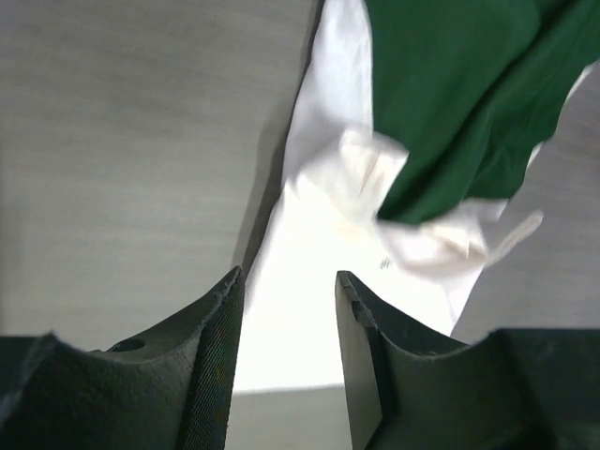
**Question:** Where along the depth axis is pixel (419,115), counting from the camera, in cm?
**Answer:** It's roughly 25.9 centimeters from the lens.

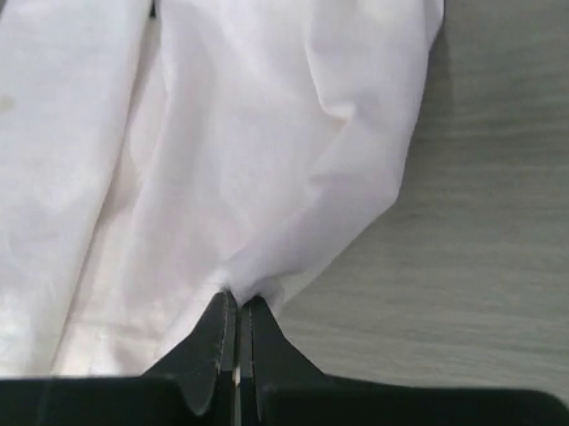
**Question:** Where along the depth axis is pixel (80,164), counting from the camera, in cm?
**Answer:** It's roughly 23.7 centimeters from the lens.

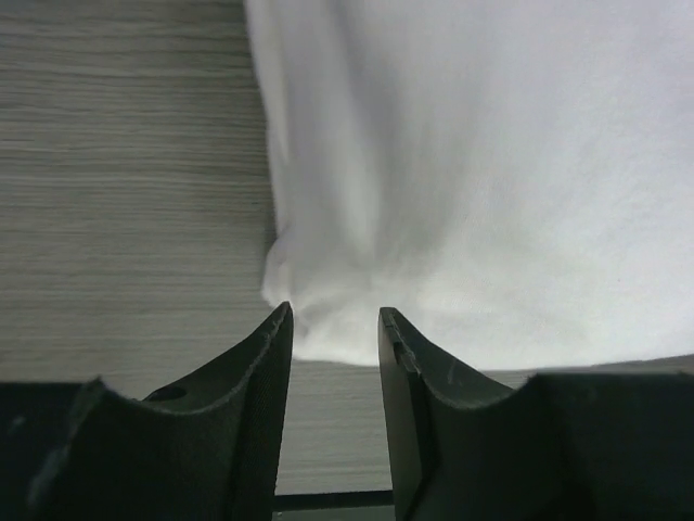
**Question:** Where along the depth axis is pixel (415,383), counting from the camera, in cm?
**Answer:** It's roughly 8.1 centimeters from the lens.

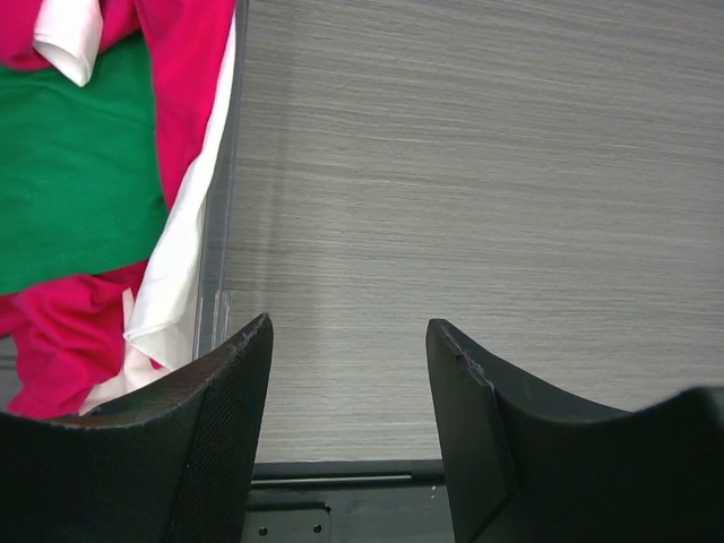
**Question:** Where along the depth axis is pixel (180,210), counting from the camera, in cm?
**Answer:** It's roughly 24.1 centimeters from the lens.

